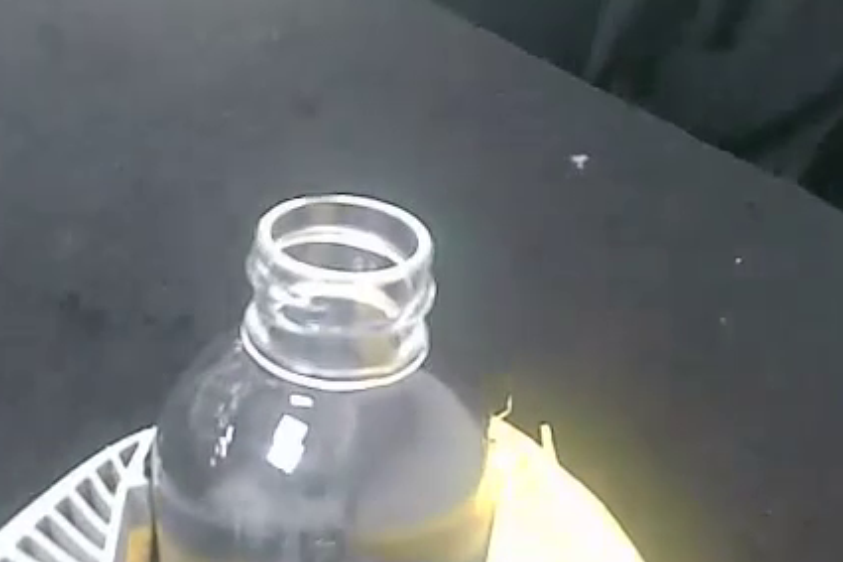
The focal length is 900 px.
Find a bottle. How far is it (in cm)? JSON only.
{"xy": [318, 465], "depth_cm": 10.3}
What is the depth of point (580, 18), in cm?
61.5
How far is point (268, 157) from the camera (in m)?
0.369
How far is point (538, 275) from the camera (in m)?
0.349
